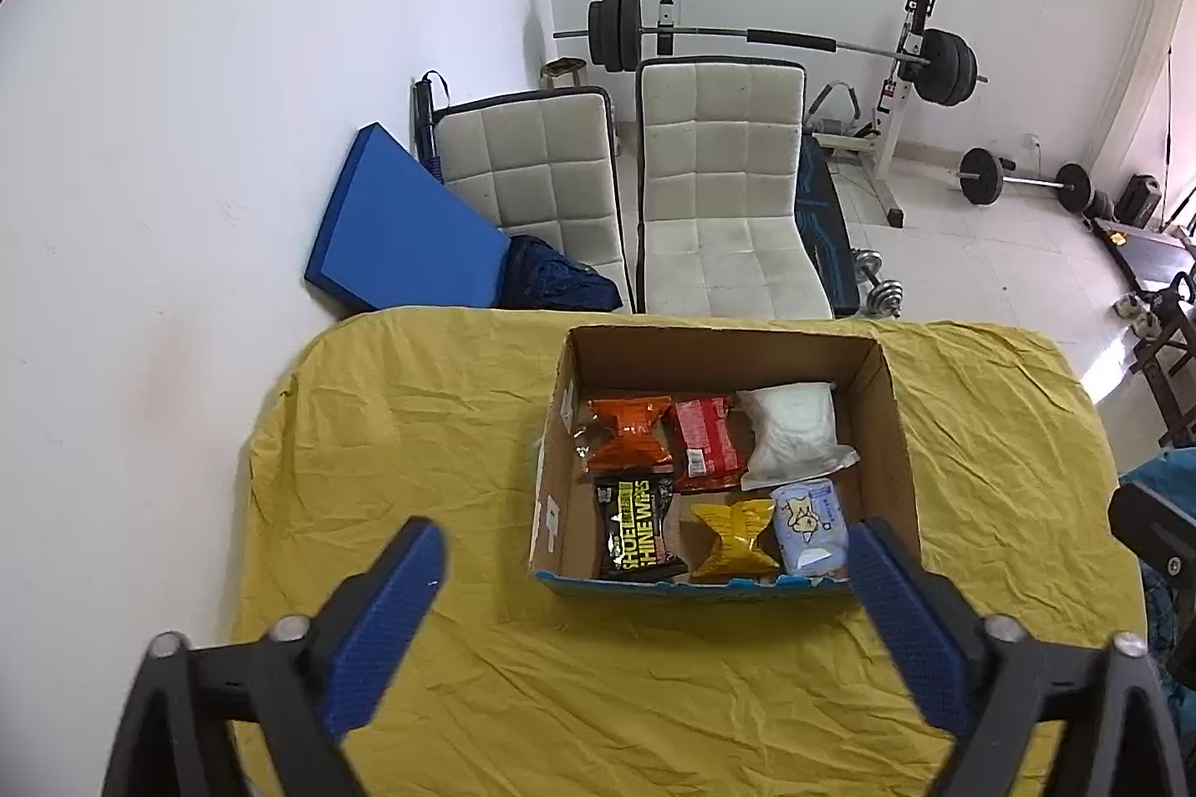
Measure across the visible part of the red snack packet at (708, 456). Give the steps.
Real size ~ 9.7 cm
Edge pixels: (703, 398), (711, 489)
Apparent size = sqrt((711 - 703)**2 + (489 - 398)**2) = 91 px
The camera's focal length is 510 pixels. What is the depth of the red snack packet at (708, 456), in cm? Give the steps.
Distance = focal length * real size / apparent size = 510 * 9.7 / 91 = 54.4 cm
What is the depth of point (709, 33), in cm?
154.5
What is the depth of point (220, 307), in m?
0.444
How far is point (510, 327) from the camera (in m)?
0.651
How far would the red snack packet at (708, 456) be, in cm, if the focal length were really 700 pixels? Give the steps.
Distance = focal length * real size / apparent size = 700 * 9.7 / 91 = 74.6 cm
